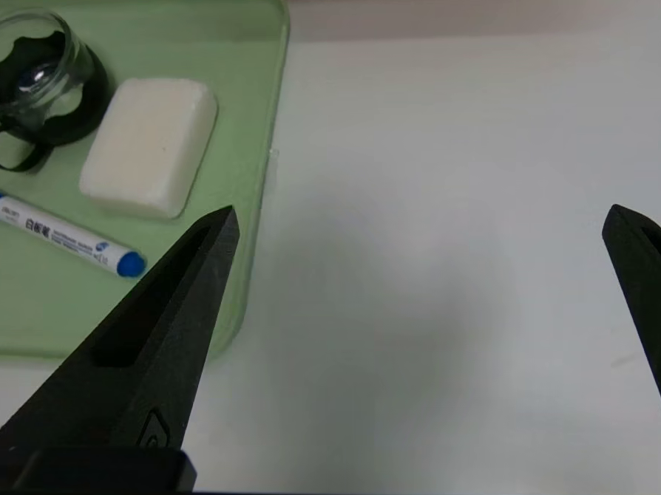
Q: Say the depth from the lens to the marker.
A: 10.6 inches.
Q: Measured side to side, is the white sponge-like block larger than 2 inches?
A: Yes.
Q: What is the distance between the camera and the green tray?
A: 11.4 inches.
